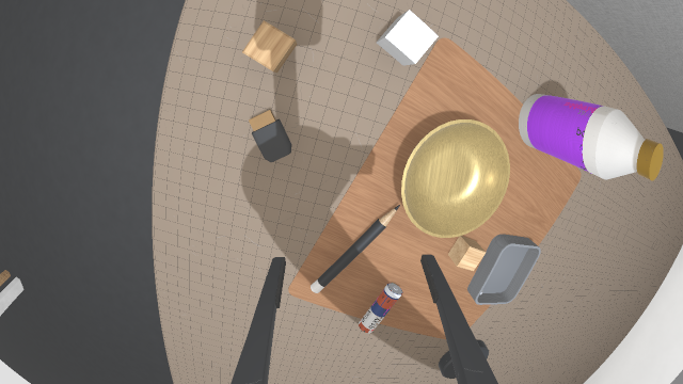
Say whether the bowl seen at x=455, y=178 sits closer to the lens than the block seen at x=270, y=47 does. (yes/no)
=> No
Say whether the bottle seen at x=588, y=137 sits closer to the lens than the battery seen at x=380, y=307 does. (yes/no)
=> Yes
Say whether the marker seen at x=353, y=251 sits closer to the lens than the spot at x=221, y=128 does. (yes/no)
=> No
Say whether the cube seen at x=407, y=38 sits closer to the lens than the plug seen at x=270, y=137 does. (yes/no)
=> Yes
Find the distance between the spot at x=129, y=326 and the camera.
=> Seen from the camera, the spot at x=129, y=326 lies at a depth of 118.1 cm.
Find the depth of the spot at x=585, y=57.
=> The distance from the camera to the spot at x=585, y=57 is 23.6 cm.
